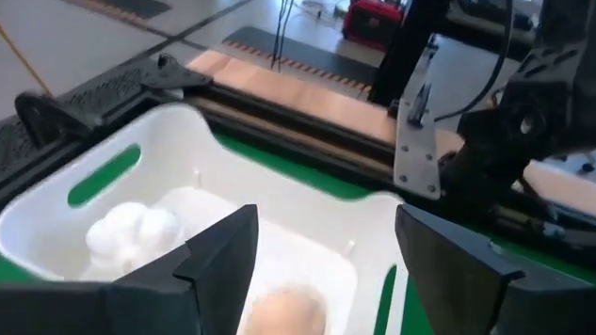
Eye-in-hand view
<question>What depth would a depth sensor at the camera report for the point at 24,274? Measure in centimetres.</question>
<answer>Around 19.7 cm</answer>
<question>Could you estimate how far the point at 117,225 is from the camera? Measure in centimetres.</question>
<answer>Around 17.6 cm</answer>
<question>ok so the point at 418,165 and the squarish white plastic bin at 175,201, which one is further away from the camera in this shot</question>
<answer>The point at 418,165</answer>
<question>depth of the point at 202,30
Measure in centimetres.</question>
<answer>Around 253.9 cm</answer>
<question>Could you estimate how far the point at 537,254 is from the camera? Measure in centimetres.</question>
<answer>Around 29.6 cm</answer>
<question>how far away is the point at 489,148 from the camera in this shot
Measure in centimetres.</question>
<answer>Around 25.8 cm</answer>
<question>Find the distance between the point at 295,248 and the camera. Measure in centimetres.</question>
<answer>Around 24.8 cm</answer>
